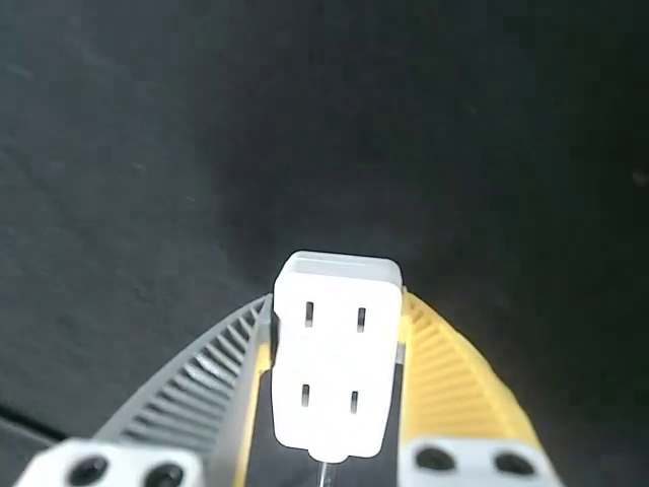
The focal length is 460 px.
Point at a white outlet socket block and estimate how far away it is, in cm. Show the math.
Location: (337, 304)
Edge pixels: (276, 353), (393, 363)
Span in pixels = √((393 - 276)² + (363 - 353)²) = 117 px
Real span ≈ 2.9 cm
Distance from the camera = focal length · real span / span in pixels = 460 · 2.9 / 117 = 11.4 cm
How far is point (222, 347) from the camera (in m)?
0.102
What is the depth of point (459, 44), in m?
0.105
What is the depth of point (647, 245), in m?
0.127
